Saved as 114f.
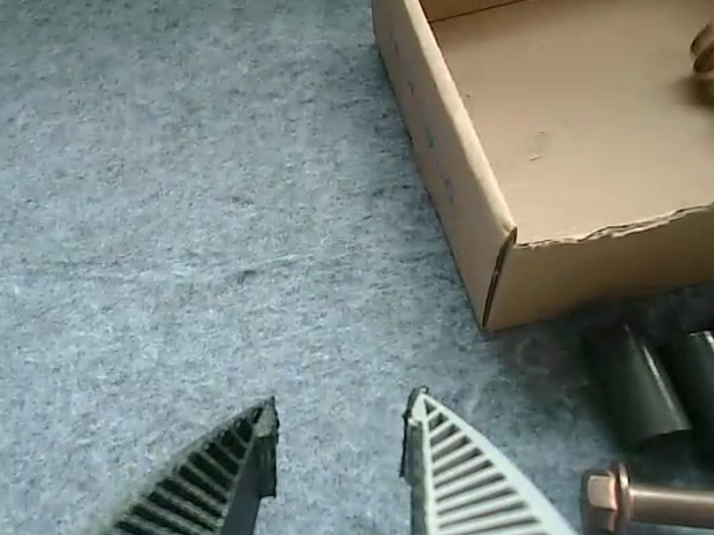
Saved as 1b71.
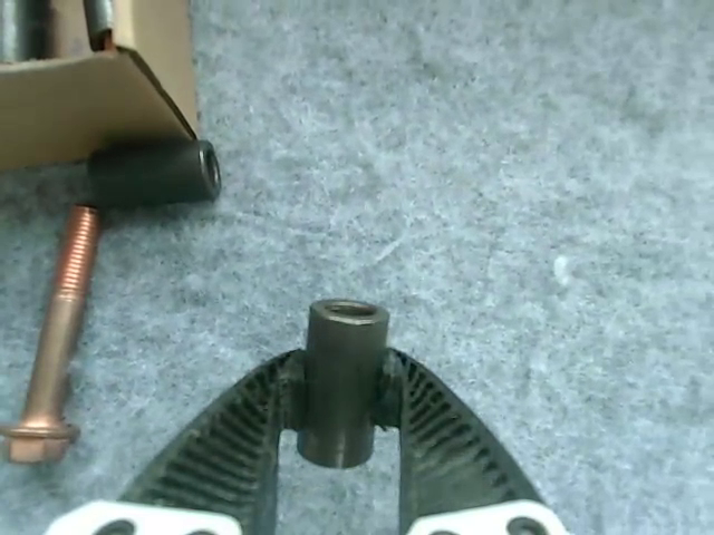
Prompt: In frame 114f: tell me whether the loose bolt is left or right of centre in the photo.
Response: Right.

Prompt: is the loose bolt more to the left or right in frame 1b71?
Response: Left.

